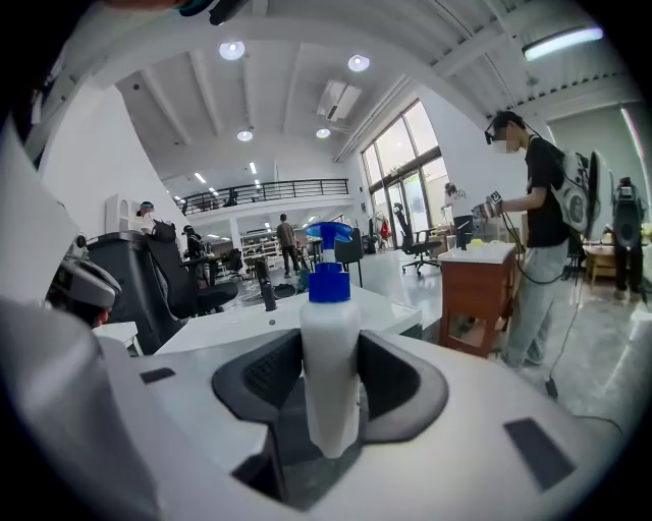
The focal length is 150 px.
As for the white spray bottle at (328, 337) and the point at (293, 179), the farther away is the point at (293, 179).
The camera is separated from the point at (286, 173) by 6.06 meters.
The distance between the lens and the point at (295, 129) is 5.14 meters.
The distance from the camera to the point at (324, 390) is 0.09 meters.
